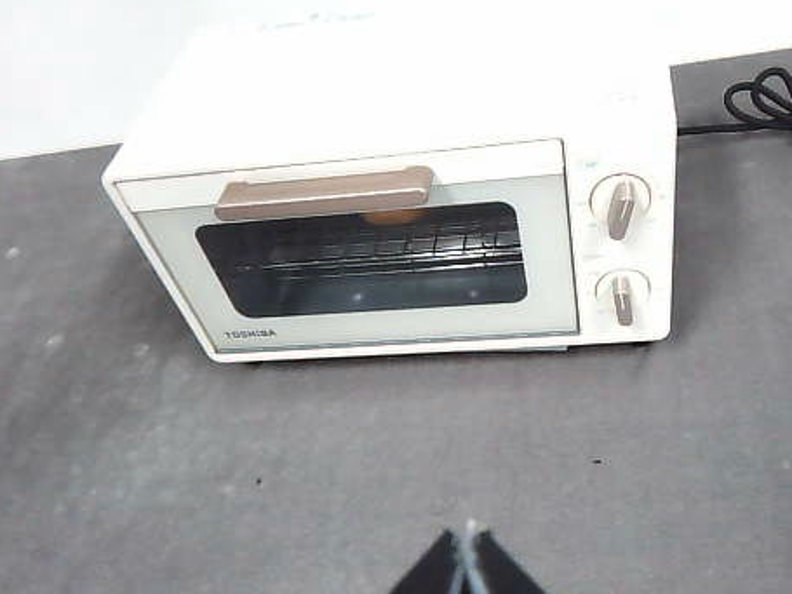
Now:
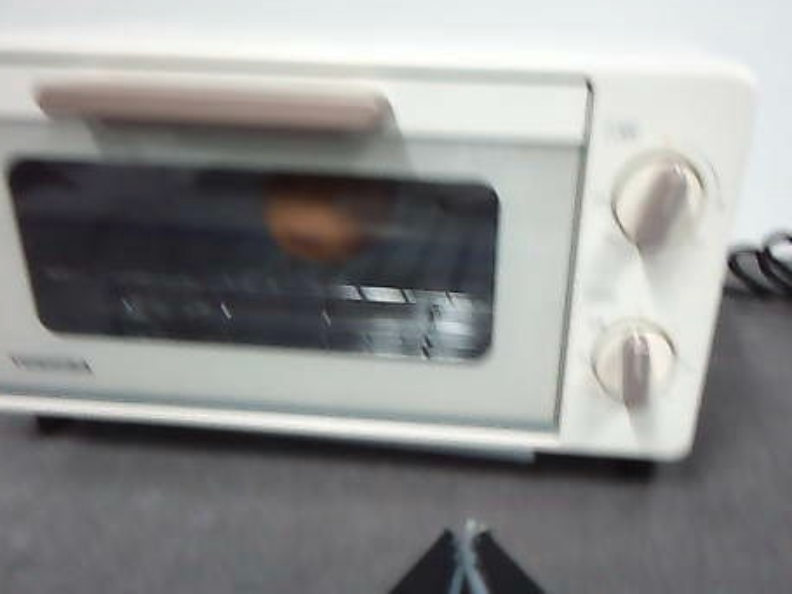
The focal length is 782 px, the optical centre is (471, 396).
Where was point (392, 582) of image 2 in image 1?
[488, 448]
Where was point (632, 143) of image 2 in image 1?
[595, 169]
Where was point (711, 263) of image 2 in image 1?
[662, 225]
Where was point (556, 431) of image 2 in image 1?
[579, 333]
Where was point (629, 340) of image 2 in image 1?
[616, 278]
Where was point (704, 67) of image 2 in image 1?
[638, 117]
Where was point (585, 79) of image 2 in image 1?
[558, 138]
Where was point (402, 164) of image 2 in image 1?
[447, 199]
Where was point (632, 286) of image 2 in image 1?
[613, 250]
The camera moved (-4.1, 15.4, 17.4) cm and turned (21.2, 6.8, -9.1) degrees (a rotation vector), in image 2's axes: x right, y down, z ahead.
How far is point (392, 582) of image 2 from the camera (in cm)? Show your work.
Match in image 1: (488, 448)
Lens distortion: small
With the camera's turn undone = (488, 448) rotated by (-21.2, -6.8, 9.1) degrees = (357, 755)
Parallax in y = 755 − 582 = 173 px
Pixels from centre = 755 − 396 = 359 px
Depth = (focal length × move down − pixels from centre × move ahead) / parallax = (782 × 15.4 − 359 × 17.4) / 173 = (12042.8 − 6246.6) / 173 = 5796.2 / 173 = 33.5 cm
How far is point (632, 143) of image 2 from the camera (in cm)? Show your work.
Match in image 1: (595, 169)
Lens distortion: small
With the camera's turn undone = (595, 169) rotated by (-21.2, -6.8, 9.1) degrees = (508, 479)
Parallax in y = 479 − 143 = 336 px
Pixels from centre = 479 − 396 = 83 px
Depth = (focal length × move down − pixels from centre × move ahead) / parallax = (782 × 15.4 − 83 × 17.4) / 336 = (12042.8 − 1444.2) / 336 = 10598.6 / 336 = 31.5 cm
